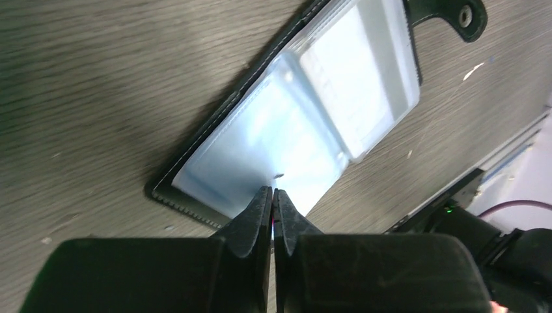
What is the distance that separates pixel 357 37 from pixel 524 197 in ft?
2.081

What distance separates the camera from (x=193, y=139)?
120 mm

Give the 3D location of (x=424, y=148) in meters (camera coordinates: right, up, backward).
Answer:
(0.137, 0.009, -0.258)

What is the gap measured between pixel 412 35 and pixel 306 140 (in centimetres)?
8.8

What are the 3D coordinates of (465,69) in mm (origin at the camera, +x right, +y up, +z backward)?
(159, 74, -233)

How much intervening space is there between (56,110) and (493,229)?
1.298ft

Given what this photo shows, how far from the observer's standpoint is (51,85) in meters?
0.086

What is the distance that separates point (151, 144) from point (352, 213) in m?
0.179

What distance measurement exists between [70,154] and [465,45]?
0.861 feet

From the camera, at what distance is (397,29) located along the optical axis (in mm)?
141

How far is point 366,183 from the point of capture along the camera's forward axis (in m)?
0.228

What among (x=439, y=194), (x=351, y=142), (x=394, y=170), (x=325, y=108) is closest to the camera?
(x=325, y=108)

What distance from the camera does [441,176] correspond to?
321 mm

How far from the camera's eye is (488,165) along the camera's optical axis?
408 millimetres

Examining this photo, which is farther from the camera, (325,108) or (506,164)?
(506,164)

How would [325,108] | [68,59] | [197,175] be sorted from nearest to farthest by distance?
[68,59], [197,175], [325,108]

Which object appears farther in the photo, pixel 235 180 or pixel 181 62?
pixel 235 180

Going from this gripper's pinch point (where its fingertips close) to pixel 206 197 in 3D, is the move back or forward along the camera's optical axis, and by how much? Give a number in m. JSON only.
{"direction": "back", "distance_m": 0.018}

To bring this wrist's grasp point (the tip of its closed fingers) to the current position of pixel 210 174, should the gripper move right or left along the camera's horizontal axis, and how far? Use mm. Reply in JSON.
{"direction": "left", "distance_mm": 27}

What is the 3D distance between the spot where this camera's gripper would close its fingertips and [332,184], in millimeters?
67

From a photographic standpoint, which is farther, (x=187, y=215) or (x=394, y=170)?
(x=394, y=170)

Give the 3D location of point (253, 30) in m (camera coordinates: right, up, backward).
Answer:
(-0.009, 0.052, -0.114)

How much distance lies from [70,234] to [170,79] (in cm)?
7.4

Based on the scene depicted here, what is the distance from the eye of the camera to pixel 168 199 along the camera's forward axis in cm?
12.5

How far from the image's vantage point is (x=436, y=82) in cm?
21.6

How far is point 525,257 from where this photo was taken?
269 millimetres

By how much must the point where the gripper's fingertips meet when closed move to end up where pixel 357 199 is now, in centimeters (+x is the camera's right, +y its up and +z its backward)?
(7.0, -1.6, -8.2)
